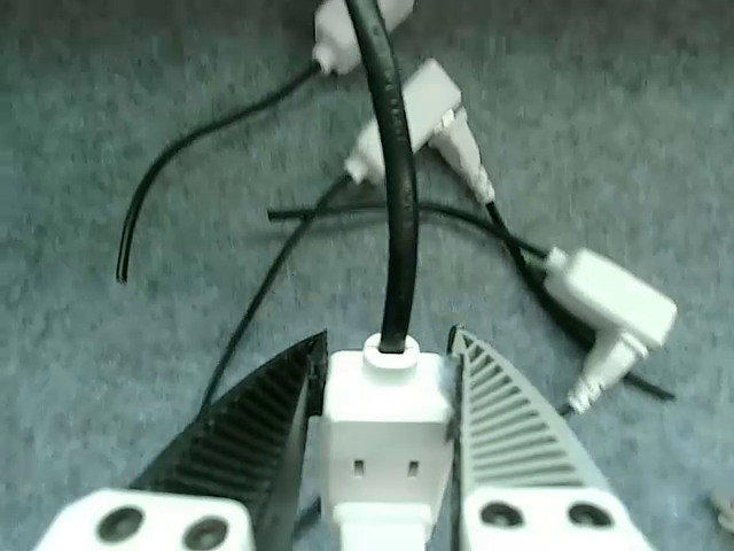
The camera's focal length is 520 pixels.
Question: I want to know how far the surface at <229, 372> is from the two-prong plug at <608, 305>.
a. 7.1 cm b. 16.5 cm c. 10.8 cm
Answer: b. 16.5 cm

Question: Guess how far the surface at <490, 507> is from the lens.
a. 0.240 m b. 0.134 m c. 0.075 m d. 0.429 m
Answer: c. 0.075 m

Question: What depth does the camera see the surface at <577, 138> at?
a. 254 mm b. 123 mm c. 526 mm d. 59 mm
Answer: a. 254 mm

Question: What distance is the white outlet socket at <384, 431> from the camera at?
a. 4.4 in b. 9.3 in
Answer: a. 4.4 in

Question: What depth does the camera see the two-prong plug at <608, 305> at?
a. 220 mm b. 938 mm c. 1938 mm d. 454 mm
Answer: a. 220 mm

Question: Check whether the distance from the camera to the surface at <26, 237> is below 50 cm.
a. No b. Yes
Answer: b. Yes

